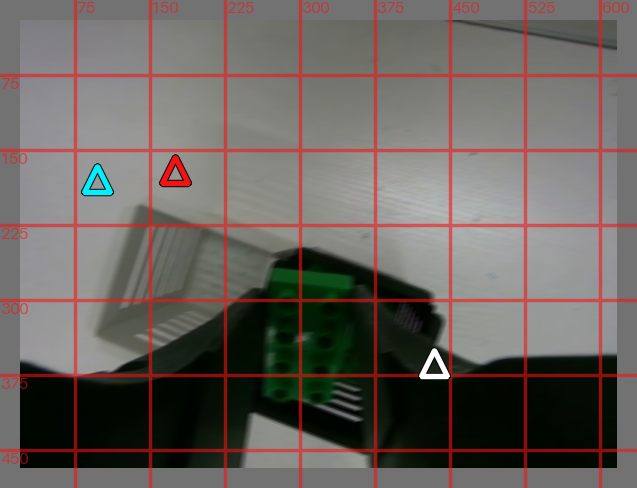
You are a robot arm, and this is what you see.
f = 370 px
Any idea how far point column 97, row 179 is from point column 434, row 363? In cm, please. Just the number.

31.4

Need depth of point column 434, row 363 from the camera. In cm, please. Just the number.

7.3

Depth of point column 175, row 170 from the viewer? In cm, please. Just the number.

29.2

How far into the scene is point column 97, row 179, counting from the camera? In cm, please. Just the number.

29.8

